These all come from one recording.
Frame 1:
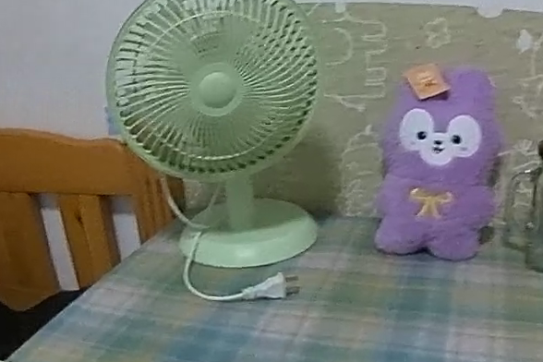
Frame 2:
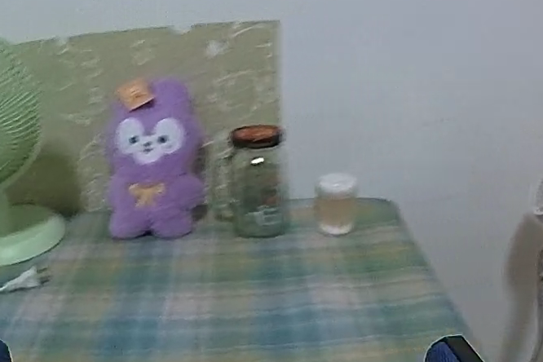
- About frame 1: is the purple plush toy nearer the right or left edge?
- Right.
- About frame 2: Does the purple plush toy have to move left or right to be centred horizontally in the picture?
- Right.
